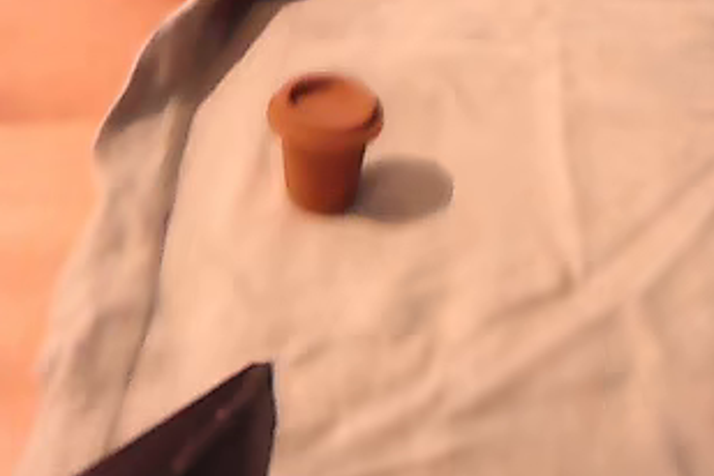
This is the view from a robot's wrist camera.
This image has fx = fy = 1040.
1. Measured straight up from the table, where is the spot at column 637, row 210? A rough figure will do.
0 in.
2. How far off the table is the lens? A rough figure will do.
7 in.
